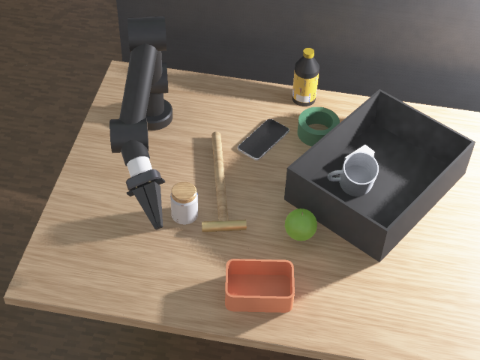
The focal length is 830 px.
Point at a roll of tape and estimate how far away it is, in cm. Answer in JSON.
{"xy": [316, 118], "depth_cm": 233.3}
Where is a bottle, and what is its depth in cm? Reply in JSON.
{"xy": [305, 79], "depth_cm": 232.1}
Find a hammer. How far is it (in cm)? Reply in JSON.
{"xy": [221, 194], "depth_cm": 212.8}
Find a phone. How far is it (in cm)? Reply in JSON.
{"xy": [263, 139], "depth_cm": 228.9}
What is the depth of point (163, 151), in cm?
226.1
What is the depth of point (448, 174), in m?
2.103
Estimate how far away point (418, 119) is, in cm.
223.1
